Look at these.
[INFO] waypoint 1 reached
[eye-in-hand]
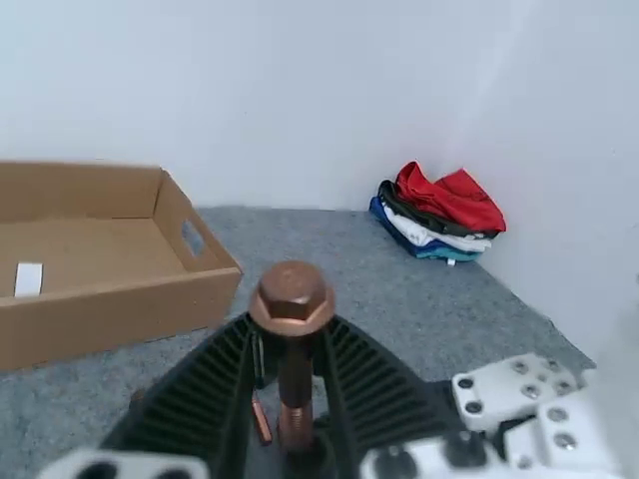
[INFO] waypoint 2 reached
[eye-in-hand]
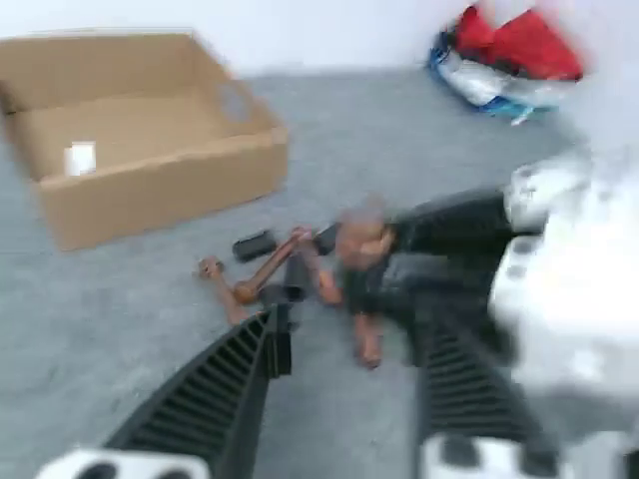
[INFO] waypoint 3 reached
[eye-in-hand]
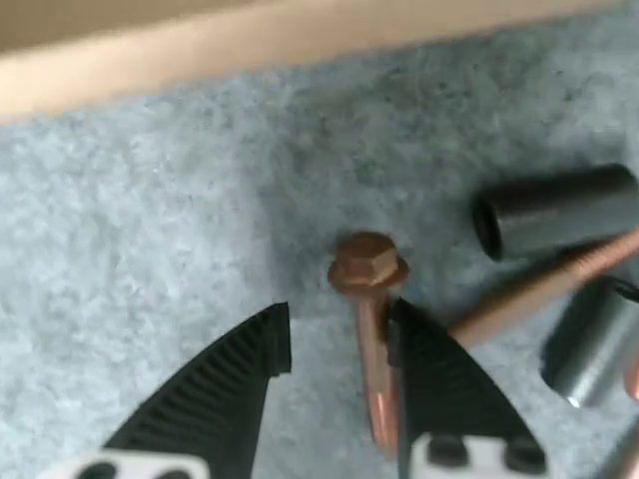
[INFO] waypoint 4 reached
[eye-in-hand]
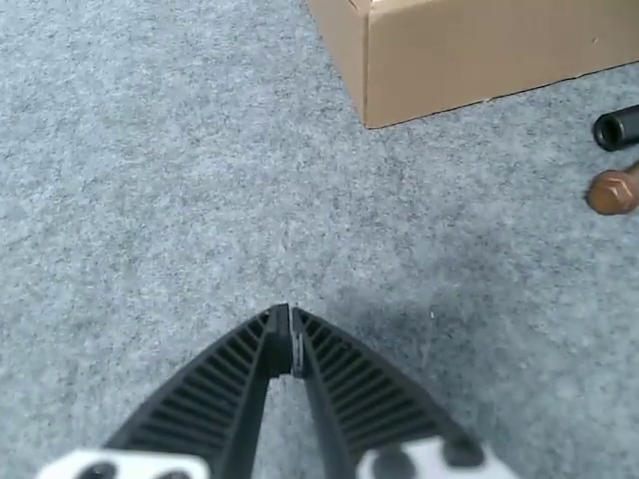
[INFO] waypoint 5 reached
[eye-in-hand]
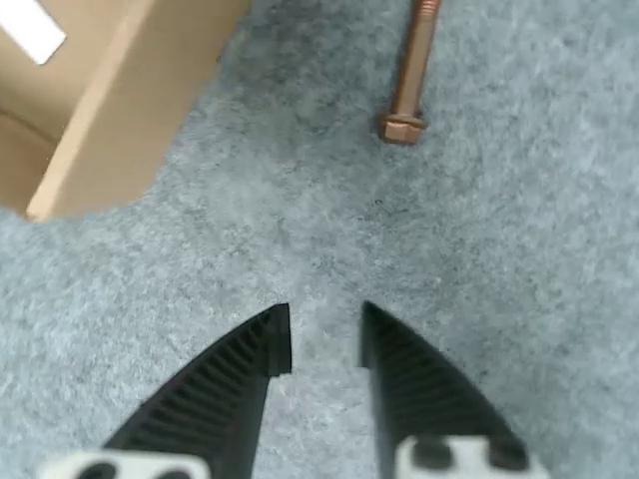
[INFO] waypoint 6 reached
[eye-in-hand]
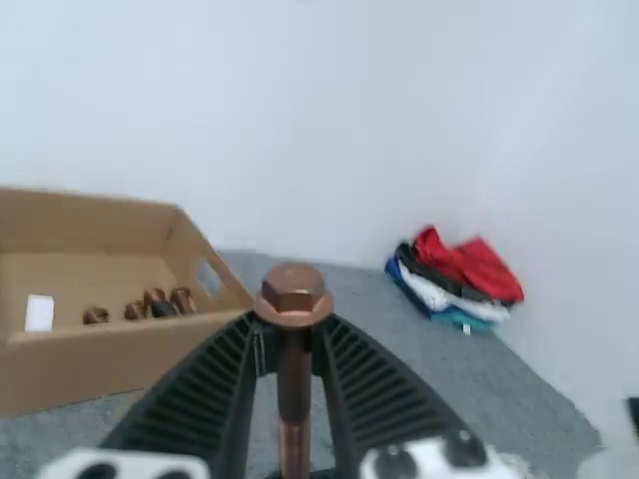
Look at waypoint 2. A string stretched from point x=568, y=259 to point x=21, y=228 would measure 35cm.
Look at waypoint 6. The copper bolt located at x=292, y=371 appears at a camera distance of 13cm.
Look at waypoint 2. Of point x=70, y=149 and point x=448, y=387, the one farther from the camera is point x=70, y=149.
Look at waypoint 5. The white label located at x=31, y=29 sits 19cm from the camera.
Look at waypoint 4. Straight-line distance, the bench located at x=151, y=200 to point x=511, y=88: 20cm.
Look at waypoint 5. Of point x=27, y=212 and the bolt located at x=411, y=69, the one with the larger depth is the bolt located at x=411, y=69.
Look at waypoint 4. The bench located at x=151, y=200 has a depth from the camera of 22cm.
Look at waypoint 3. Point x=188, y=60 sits 10cm from the camera.
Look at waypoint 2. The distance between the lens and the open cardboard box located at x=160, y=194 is 32cm.
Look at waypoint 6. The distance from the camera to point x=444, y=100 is 66cm.
